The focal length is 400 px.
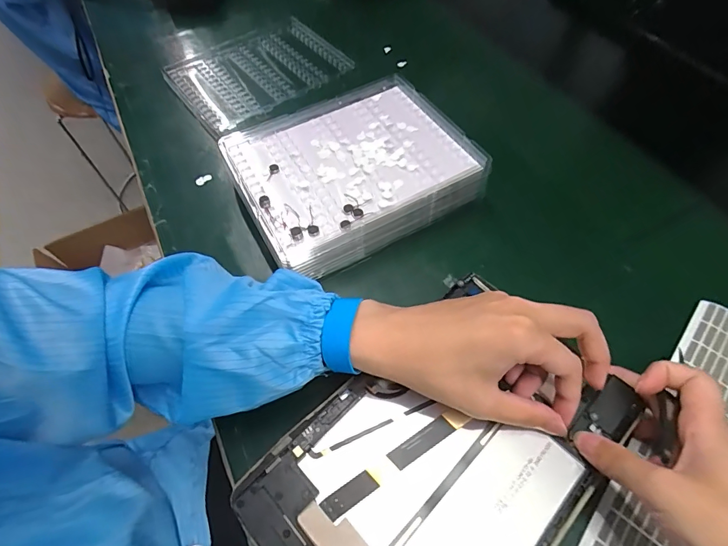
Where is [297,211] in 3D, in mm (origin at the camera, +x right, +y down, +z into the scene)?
(-59, -55, 359)

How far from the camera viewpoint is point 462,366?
0.246 meters

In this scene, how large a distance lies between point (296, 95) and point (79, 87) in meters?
0.826

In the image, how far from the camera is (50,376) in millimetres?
259

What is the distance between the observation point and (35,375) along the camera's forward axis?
0.255 m

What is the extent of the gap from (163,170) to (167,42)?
304 mm

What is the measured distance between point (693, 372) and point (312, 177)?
32.3 cm

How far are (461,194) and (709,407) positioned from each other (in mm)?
242

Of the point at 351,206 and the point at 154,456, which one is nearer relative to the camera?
the point at 351,206

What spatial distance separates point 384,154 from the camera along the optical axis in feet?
1.296

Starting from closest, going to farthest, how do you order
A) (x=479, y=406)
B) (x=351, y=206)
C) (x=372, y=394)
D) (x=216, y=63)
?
(x=479, y=406)
(x=372, y=394)
(x=351, y=206)
(x=216, y=63)

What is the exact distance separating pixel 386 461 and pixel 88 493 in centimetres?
22.4

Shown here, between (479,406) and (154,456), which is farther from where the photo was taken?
(154,456)

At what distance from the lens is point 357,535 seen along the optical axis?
9.54 inches

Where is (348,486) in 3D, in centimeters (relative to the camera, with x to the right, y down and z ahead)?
(-1.0, 13.7, 25.8)

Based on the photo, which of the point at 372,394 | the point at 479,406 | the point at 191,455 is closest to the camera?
the point at 479,406

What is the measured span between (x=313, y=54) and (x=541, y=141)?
0.445 meters

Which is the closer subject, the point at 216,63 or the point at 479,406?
the point at 479,406

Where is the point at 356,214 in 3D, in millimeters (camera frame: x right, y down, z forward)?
(-7, -51, 356)

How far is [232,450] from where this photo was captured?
297 millimetres

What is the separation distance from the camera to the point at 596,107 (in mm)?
718

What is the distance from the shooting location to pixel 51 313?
0.263 meters

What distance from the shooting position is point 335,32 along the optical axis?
0.644 metres
